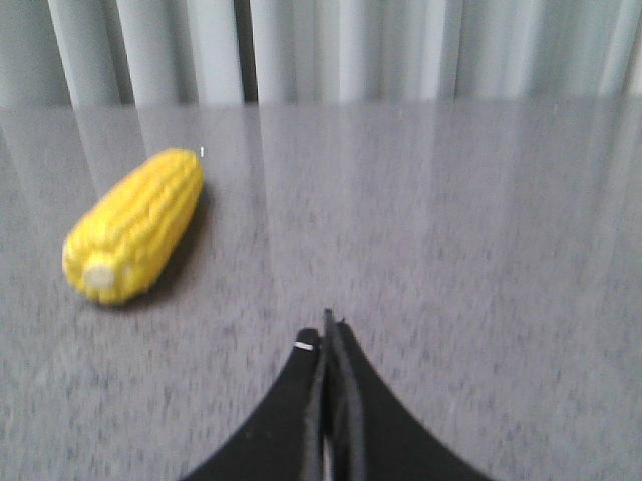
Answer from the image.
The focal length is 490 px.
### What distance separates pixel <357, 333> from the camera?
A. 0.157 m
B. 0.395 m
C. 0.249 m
C

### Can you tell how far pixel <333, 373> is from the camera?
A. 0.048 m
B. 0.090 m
B

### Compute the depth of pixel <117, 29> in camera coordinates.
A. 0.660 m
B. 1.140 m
A

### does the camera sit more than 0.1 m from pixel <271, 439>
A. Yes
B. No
B

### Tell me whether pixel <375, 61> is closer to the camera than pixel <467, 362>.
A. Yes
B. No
B

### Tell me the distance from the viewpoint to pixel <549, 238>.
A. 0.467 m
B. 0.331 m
B

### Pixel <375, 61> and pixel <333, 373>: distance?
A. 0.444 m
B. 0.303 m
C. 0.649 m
C

